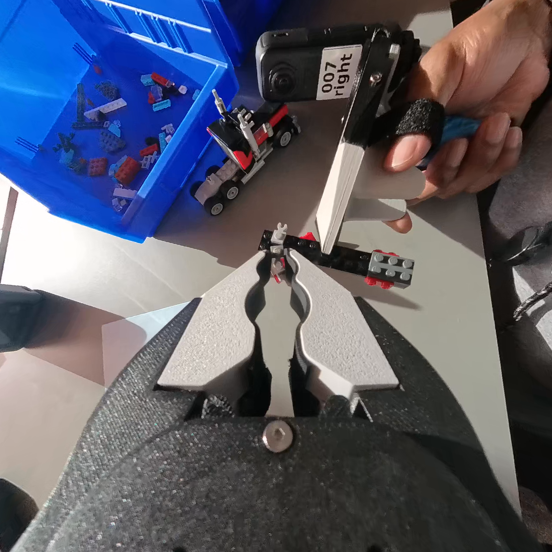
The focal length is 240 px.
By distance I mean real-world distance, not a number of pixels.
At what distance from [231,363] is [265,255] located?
0.222 ft

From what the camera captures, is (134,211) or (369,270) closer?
(369,270)

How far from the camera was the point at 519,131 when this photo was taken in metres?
0.150

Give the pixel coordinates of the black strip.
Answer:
(303, 244)

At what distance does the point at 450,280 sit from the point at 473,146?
10.3cm

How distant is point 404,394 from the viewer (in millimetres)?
61

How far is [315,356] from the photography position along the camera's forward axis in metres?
0.071

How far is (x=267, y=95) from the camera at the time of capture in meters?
0.207

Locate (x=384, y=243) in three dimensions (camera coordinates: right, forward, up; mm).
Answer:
(102, 221, 30)

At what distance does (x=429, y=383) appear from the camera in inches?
2.52

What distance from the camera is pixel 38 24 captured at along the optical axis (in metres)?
0.301

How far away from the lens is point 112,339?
272 millimetres

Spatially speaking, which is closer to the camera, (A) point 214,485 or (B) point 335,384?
(A) point 214,485

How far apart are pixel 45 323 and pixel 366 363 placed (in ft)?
1.300

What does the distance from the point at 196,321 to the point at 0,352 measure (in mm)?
363

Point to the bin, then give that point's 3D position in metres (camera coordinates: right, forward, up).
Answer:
[88, 103], at (-0.269, 0.340, 0.247)

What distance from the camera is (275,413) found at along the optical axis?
0.218 m

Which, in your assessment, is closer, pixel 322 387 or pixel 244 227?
pixel 322 387

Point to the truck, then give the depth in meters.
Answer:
[245, 155], 0.226 meters

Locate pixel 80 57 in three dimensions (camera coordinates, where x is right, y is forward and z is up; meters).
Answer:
(-0.284, 0.343, 0.317)
